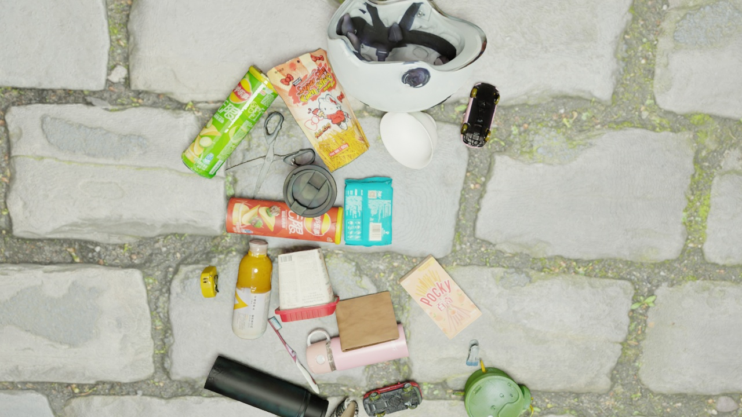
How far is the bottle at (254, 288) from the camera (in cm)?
102.6
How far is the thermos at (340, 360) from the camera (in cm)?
105.3
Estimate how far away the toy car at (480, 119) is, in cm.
98.9
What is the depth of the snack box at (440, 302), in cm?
105.3
